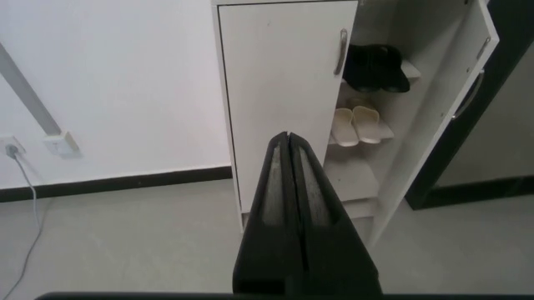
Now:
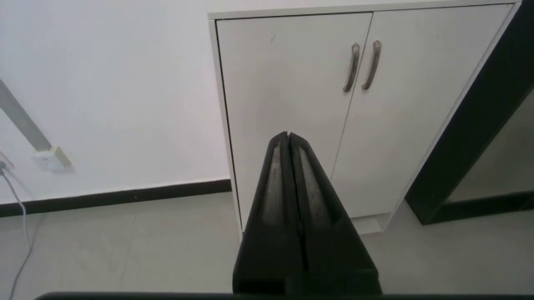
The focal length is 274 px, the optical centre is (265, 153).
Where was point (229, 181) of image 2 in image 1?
[229, 168]
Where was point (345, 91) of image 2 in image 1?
[335, 73]
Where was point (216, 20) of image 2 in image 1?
[218, 6]
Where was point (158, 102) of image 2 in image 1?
[163, 89]
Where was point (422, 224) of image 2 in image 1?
[413, 209]
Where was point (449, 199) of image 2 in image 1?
[437, 184]
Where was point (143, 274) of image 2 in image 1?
[148, 253]
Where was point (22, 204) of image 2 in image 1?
[33, 188]
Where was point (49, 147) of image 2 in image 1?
[59, 132]
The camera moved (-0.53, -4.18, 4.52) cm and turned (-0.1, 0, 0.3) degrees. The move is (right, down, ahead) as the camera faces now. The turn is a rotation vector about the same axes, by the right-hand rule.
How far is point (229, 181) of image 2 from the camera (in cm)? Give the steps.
In image 1: (229, 168)
Lens distortion: small
Without the rotation = (229, 168) rotated by (0.1, 0, -0.3) degrees = (229, 168)
Shift in y = 168 − 181 = -13 px
Pixels from centre = 168 − 153 = 15 px
Depth = (focal length × move down − pixels from centre × move ahead) ÷ shift = (274 × (-4.18) − 15 × 4.52) ÷ (-13) = (-1145.32 − 67.8) ÷ (-13) = -1213.12 ÷ (-13) = 93.3 cm
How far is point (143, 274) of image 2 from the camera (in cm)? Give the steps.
In image 1: (148, 253)
Lens distortion: small
Without the rotation = (148, 253) rotated by (0.1, 0, -0.3) degrees = (149, 253)
Shift in y = 253 − 274 = -21 px
Pixels from centre = 253 − 153 = 100 px
Depth = (focal length × move down − pixels from centre × move ahead) ÷ shift = (274 × (-4.18) − 100 × 4.52) ÷ (-21) = (-1145.32 − 452) ÷ (-21) = -1597.32 ÷ (-21) = 76.1 cm
